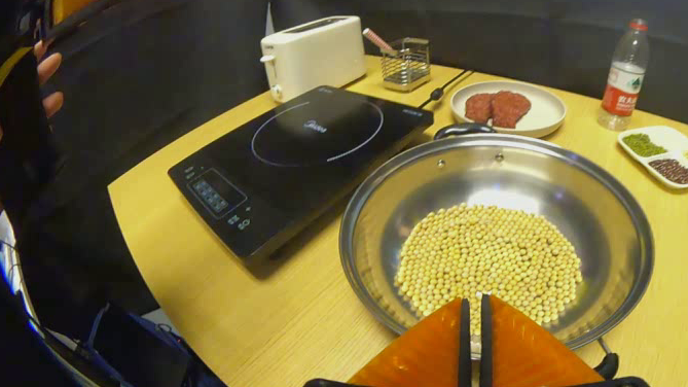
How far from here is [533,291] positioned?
0.244 meters

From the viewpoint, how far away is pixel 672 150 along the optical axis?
31.8 centimetres

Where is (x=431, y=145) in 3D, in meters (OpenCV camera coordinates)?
(0.093, -0.059, 0.344)

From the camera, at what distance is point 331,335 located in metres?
0.275

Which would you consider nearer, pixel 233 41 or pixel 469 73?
pixel 469 73

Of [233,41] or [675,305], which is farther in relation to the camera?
[233,41]

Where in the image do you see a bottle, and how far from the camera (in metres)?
(624, 78), 0.352 metres

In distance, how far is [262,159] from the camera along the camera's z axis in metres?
0.423

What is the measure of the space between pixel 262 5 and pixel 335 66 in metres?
0.556

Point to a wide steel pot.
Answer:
(603, 220)

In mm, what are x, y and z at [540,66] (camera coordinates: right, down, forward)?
(407, -318, 572)

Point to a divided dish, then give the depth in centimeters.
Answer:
[671,156], 31.1 centimeters

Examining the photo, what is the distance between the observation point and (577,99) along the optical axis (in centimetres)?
52.7

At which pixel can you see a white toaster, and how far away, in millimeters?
(313, 56), 598 millimeters

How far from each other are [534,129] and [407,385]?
0.460 metres

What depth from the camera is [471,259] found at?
0.291 m

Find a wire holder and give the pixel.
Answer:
(407, 64)

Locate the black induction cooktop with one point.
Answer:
(300,156)

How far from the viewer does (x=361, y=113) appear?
0.479m

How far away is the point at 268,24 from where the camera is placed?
964 mm

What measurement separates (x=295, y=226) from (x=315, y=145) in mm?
143

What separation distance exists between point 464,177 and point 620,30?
503 millimetres

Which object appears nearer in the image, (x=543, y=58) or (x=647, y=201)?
(x=647, y=201)
